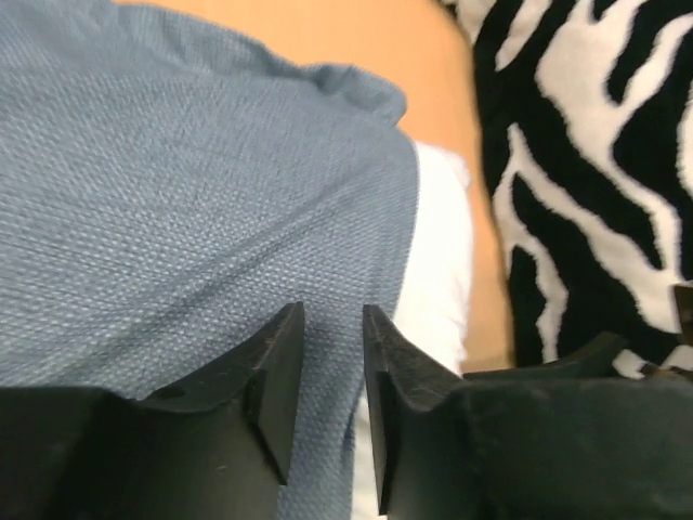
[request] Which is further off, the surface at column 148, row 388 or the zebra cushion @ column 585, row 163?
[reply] The zebra cushion @ column 585, row 163
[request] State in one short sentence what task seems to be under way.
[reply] The gripper seems to be handling or arranging a grey-blue cloth.
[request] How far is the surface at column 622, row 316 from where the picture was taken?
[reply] 383mm
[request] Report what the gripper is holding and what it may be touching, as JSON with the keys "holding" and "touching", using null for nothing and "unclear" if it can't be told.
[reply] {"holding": null, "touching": "unclear"}
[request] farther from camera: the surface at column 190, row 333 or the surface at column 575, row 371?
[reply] The surface at column 575, row 371
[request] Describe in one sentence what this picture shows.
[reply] A dark two-fingered gripper is over a grey-blue fabric with white material along its edge, on an orange-tan surface, with a black-and-white zebra-patterned item at the right.
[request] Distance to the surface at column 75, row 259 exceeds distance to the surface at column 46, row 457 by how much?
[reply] 108mm
